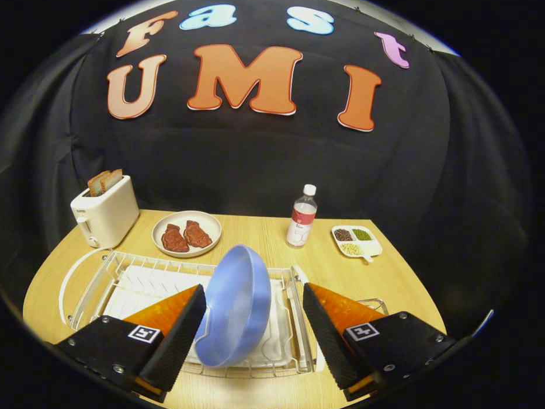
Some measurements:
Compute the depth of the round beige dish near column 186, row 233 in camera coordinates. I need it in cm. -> approximately 46.9 cm
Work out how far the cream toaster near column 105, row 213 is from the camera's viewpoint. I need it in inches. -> approximately 12.7 in
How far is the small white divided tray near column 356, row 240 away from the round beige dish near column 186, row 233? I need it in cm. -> approximately 49.2 cm
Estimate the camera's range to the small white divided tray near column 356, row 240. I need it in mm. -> approximately 534 mm
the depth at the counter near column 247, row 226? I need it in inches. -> approximately 22.7 in
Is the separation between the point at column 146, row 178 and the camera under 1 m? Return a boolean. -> true
